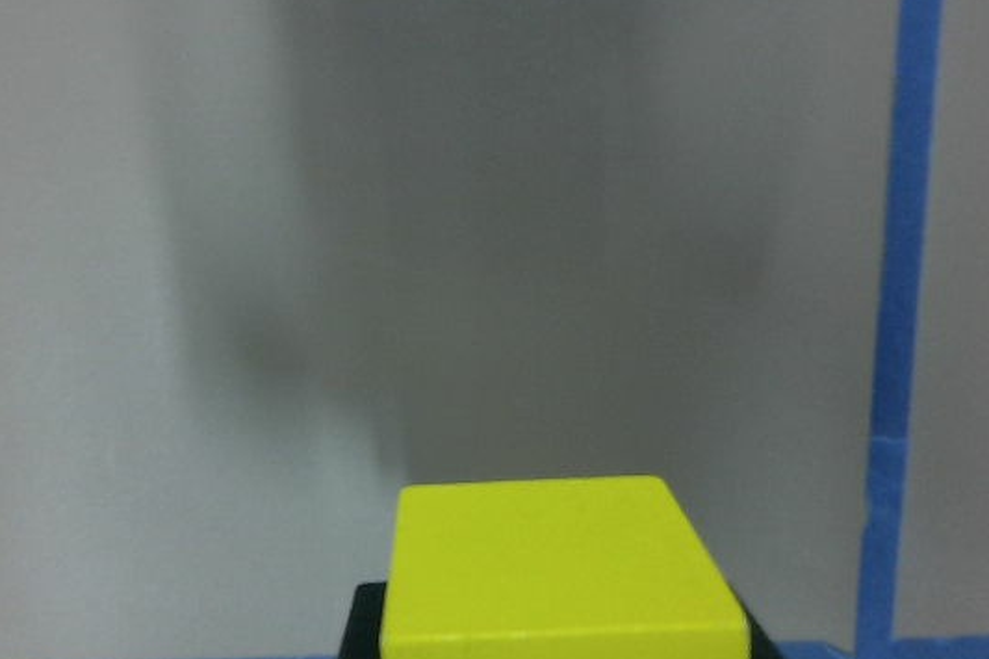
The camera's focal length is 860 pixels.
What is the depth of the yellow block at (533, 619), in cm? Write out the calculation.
True size: about 5.0 cm
Opposite edges: (385, 619), (744, 619)
Apparent size = 744 - 385 = 359 px
Depth = focal length * true size / apparent size = 860 * 5.0 / 359 = 12.0 cm
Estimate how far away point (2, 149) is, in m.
0.196
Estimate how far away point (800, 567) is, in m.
0.220
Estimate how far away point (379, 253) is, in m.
0.203
